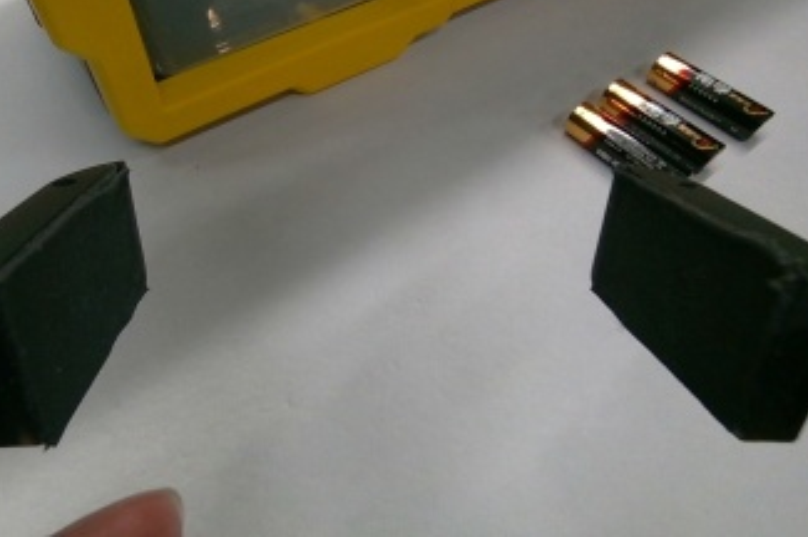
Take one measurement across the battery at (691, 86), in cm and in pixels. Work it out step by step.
Real span ~ 4.7 cm
Endpoints: (655, 65), (758, 126)
Apparent span = sqrt((758 - 655)**2 + (126 - 65)**2) = 120 px
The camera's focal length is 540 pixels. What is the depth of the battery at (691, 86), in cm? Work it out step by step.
Distance = focal length * real span / apparent span = 540 * 4.7 / 120 = 21.1 cm
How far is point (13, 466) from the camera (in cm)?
14.8
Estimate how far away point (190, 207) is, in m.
0.20
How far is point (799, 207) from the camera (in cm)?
20.3
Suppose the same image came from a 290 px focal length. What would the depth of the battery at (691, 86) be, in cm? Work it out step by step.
Distance = focal length * real span / apparent span = 290 * 4.7 / 120 = 11.4 cm
